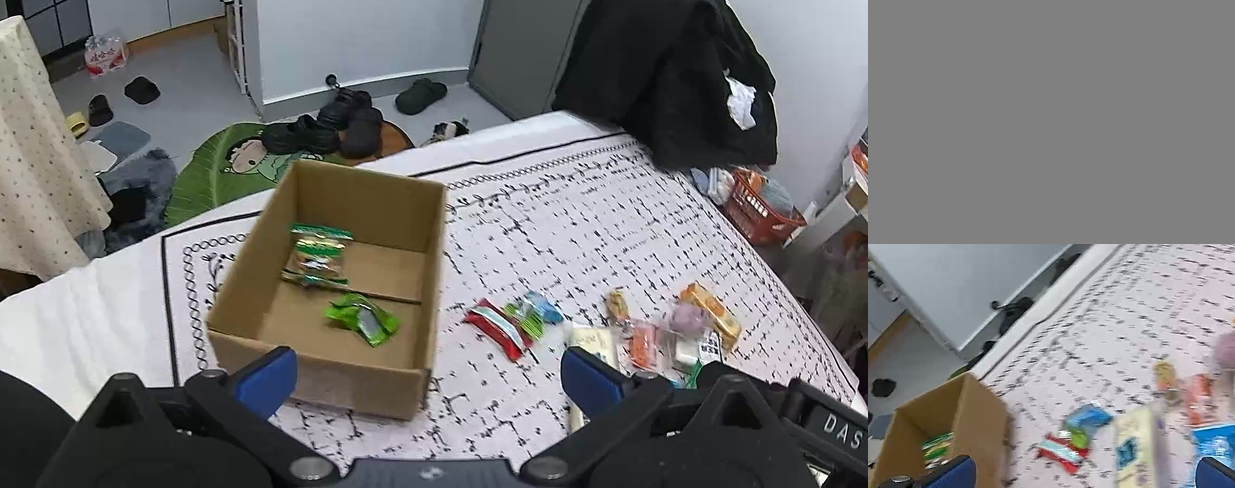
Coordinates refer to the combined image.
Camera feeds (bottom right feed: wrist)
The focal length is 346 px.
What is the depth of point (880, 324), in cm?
217.7
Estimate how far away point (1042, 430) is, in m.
0.407
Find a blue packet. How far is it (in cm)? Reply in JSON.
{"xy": [1213, 445], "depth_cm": 25.9}
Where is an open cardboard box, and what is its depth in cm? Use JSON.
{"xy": [983, 422], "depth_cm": 37.2}
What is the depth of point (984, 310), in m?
1.465
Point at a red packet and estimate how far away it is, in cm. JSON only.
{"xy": [1062, 449], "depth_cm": 35.5}
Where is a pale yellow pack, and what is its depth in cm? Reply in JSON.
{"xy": [1140, 472], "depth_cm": 27.3}
